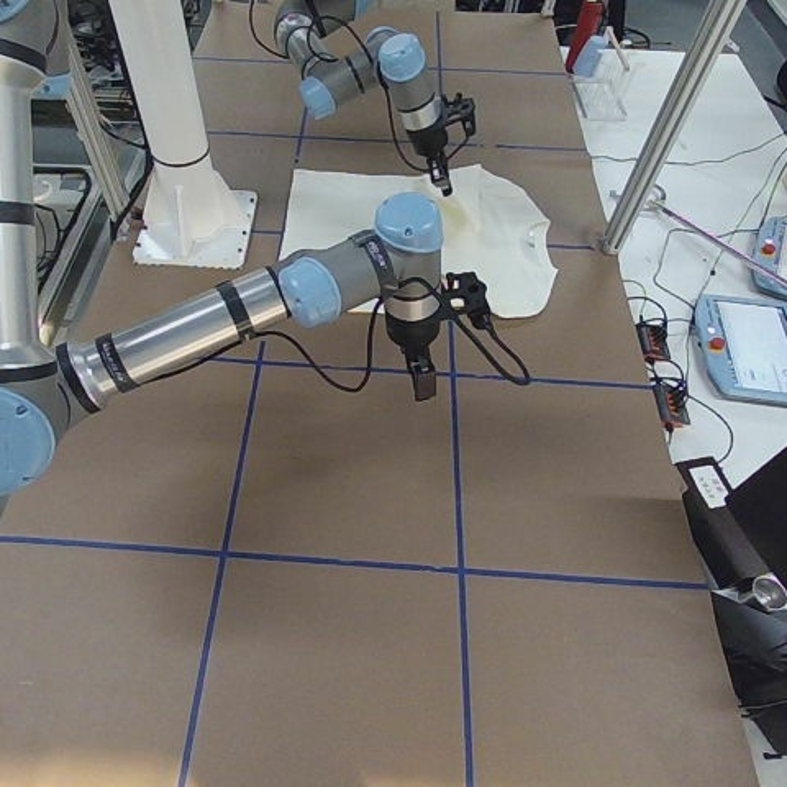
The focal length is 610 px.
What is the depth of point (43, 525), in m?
1.05
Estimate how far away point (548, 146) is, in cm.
169.6
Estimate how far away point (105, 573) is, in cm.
100.4
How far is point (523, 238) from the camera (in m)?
1.47
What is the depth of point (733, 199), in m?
1.72
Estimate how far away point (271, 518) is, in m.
1.06
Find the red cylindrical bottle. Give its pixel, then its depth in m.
(589, 27), 1.980 m
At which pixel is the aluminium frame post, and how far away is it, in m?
(709, 46), 1.035 m
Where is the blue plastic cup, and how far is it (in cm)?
(587, 59), 195.2 cm
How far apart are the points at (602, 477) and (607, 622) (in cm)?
26.0
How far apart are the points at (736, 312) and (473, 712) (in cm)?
115.6
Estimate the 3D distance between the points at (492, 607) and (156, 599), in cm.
54.2
